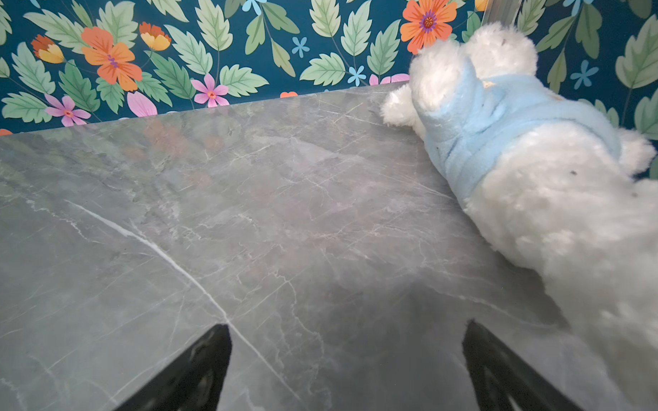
[request] Estimate depth: pixel (119, 130). Measure in metres.
[reply] 0.392
[request] Work out how far the blue shirt at (473, 144) is from the camera's viewpoint. Measure in metres.
[reply] 0.161
[request] Estimate the real-world distance between pixel (374, 49) and the blue shirt at (473, 144). Measure in metres.
[reply] 0.261
[request] Kindly provide the distance between pixel (76, 408) and pixel (384, 54). Measure in metres.
[reply] 0.454
[request] Please determine whether pixel (374, 49) is closer to the camera than pixel (50, 400). (yes/no)
[reply] no
